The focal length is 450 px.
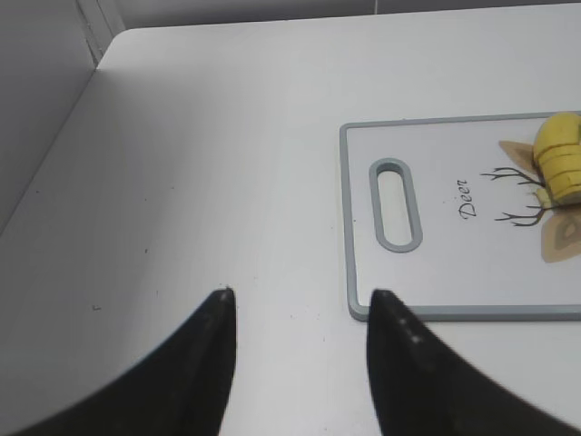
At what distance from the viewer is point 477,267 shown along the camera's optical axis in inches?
14.30

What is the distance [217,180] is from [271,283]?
136mm

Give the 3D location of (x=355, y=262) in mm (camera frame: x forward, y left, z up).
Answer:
(376, -55, -50)

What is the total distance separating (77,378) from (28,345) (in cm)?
5.6

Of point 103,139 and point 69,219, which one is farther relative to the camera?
point 103,139

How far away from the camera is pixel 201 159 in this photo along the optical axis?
478mm

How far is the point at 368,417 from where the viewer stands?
303 mm

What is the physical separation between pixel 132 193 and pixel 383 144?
26.1 cm

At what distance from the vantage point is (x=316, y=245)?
0.395 meters

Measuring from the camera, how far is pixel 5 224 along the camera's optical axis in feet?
1.454

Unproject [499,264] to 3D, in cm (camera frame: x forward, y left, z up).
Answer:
(36.3, -16.9, -5.0)

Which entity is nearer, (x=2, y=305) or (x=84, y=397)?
(x=84, y=397)

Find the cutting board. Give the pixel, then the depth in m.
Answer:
(347, 228), 0.400 m

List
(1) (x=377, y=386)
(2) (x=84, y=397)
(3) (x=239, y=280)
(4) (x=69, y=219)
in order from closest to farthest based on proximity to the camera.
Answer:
(1) (x=377, y=386) → (2) (x=84, y=397) → (3) (x=239, y=280) → (4) (x=69, y=219)

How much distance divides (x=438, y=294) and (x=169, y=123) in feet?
1.146

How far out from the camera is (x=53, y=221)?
1.441 feet

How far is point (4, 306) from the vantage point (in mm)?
381

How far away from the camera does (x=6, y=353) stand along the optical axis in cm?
35.3
